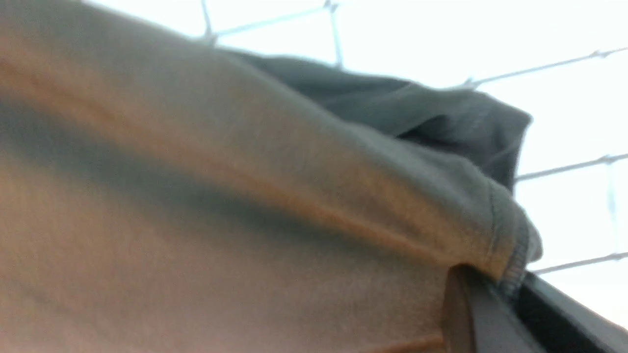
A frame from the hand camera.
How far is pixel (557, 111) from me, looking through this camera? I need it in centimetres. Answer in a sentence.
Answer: The camera sees pixel (557, 111) at a depth of 16.6cm.
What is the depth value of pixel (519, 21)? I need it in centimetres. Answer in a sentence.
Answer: The estimated depth of pixel (519, 21) from the camera is 16.1cm.
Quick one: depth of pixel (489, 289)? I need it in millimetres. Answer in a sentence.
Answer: The camera sees pixel (489, 289) at a depth of 94mm.
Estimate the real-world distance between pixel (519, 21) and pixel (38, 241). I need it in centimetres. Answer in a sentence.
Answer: As the crow flies, pixel (519, 21) to pixel (38, 241) is 19.3cm.
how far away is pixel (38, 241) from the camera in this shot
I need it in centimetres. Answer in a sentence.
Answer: The depth of pixel (38, 241) is 16.4cm.
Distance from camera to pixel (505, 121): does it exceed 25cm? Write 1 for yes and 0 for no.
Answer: 0
